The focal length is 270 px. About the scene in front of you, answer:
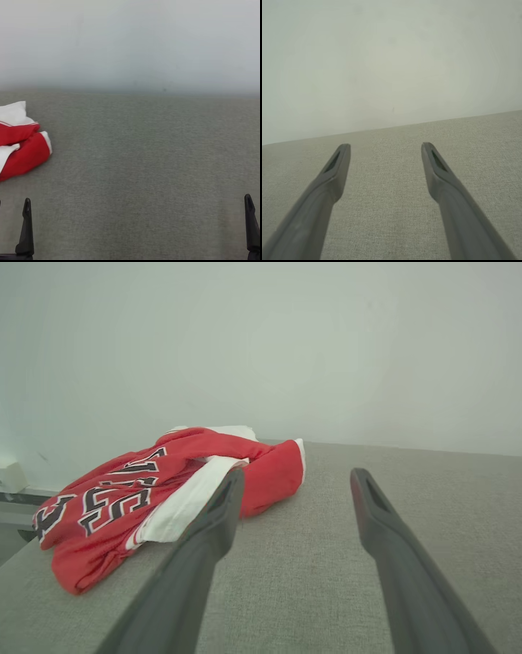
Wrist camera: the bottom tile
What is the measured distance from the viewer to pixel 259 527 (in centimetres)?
28.2

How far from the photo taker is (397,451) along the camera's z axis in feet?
1.429

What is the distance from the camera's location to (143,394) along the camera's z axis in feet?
2.284

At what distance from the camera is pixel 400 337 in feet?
1.755

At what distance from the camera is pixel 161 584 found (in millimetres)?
63

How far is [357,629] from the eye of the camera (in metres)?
0.186

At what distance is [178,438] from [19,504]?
0.778 m

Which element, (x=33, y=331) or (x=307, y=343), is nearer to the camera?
(x=307, y=343)

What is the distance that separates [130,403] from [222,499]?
28.05 inches

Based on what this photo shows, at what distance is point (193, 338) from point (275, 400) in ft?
0.749

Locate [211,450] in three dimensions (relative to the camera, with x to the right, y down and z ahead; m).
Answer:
(-0.053, -0.008, 0.298)

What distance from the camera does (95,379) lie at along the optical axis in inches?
27.68

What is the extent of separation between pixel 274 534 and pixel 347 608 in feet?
0.329

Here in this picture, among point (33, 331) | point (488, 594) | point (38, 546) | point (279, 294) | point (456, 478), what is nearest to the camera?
point (488, 594)

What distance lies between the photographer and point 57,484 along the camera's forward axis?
87.1 cm

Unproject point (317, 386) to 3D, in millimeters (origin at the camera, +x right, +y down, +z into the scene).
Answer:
(135, -168, 608)

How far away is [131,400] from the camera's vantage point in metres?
0.709

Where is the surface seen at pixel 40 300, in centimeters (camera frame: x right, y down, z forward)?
(-50.5, -36.3, 65.0)

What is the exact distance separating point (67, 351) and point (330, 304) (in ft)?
2.074

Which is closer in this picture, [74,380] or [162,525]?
[162,525]

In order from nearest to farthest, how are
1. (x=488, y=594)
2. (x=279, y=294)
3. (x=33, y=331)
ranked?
(x=488, y=594) → (x=279, y=294) → (x=33, y=331)

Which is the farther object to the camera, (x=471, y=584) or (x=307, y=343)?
(x=307, y=343)

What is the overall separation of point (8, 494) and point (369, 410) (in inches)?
41.87
